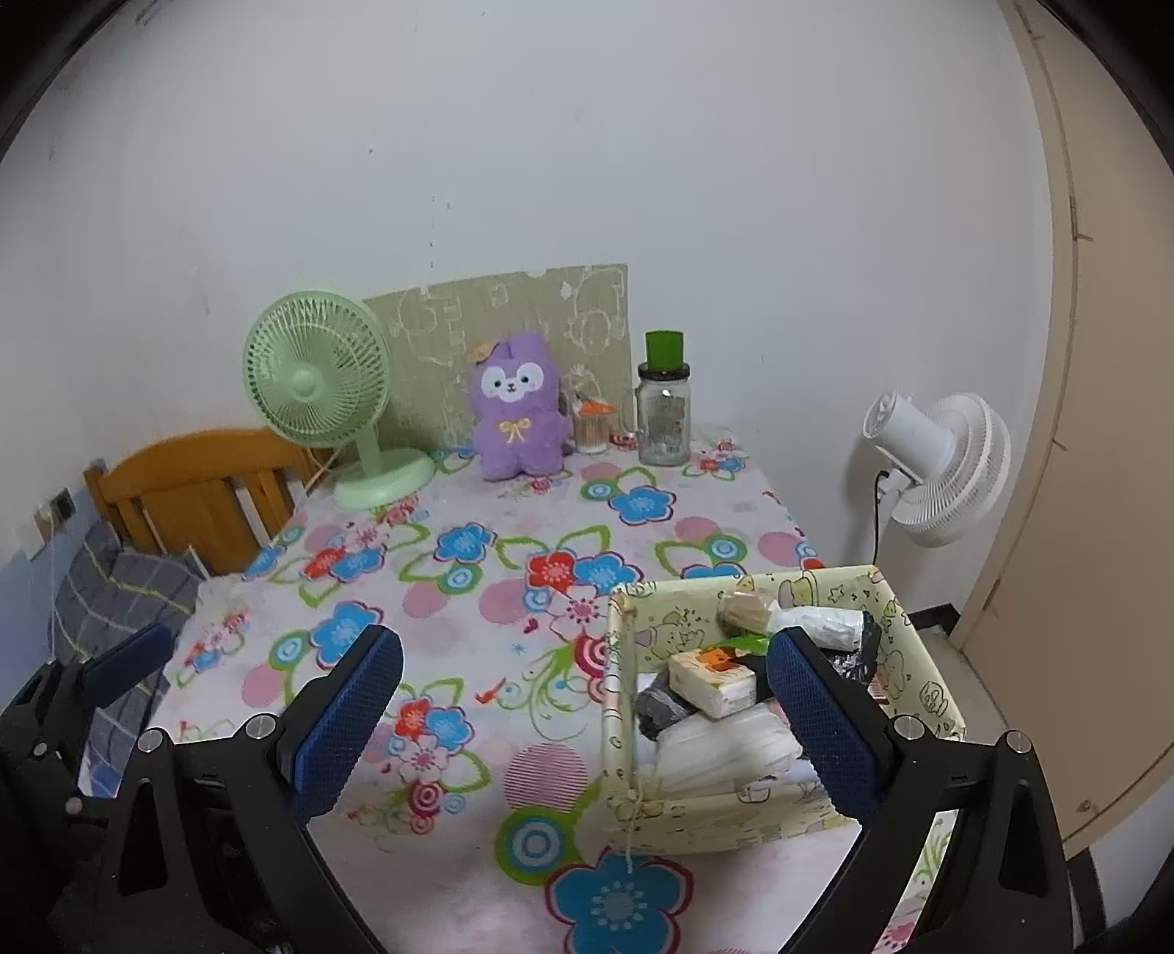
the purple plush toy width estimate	12.6 centimeters
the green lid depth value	56.5 centimeters
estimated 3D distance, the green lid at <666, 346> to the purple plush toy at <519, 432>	23.2 centimeters
